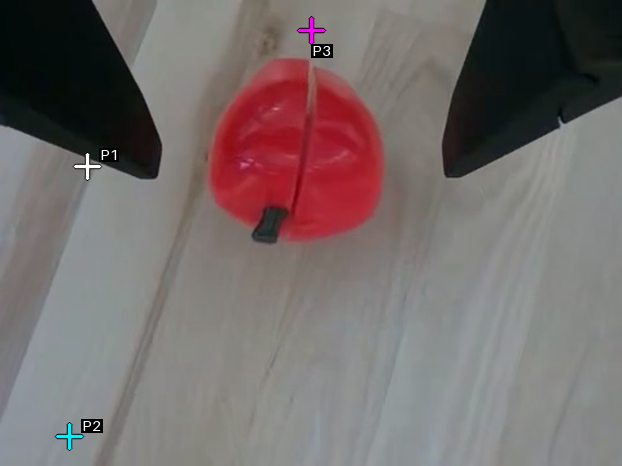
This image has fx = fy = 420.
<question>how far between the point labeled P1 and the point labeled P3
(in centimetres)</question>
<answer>The segment joining the point labeled P1 and the point labeled P3 has a length of 10.7 cm.</answer>
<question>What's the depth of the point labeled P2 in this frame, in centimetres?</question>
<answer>The point labeled P2 lies at roughly 16.3 cm from the camera.</answer>
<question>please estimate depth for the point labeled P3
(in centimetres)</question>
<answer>The point labeled P3 appears at a camera distance of 17.3 cm.</answer>
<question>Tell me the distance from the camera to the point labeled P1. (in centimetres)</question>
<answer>The point labeled P1 appears at a camera distance of 17.3 cm.</answer>
